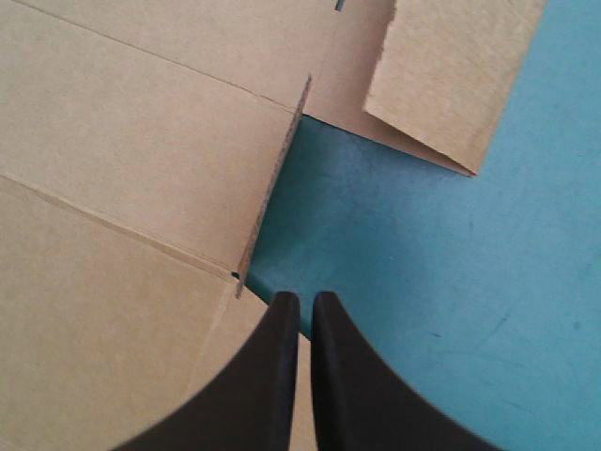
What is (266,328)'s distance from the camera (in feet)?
0.319

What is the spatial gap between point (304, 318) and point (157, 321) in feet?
0.284

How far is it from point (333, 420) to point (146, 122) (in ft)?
0.798

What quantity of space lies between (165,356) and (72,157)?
13.2cm

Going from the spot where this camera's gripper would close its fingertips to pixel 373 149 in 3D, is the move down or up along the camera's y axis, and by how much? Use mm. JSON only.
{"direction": "up", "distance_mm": 63}

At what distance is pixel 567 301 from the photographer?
0.823ft

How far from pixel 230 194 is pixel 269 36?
0.094m

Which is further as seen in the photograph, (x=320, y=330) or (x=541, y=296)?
(x=541, y=296)

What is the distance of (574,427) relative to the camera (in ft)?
0.823

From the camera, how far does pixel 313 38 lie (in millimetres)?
266

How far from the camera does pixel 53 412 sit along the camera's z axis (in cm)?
28.1

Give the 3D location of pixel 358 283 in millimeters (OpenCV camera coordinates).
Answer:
(34, 46, 265)

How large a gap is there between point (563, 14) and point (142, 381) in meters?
0.312

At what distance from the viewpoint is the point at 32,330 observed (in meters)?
0.283

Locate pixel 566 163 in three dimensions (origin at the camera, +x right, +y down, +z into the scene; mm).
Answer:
(143, -22, 250)

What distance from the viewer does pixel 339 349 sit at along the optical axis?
0.089 meters

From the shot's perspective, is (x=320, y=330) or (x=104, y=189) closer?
(x=320, y=330)

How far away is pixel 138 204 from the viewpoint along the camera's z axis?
276 millimetres

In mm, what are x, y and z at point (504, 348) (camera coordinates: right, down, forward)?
(112, 79, 255)

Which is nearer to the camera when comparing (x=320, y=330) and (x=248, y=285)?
(x=320, y=330)

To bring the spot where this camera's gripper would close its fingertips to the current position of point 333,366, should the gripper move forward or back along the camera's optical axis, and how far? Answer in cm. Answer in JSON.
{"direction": "back", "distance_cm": 3.9}

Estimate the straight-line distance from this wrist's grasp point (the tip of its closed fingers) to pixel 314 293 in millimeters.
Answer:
148

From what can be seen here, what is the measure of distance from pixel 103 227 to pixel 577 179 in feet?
0.878

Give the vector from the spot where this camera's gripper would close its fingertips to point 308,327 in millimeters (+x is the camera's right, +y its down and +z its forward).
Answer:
(4, 39, 145)

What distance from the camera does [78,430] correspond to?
0.916 feet
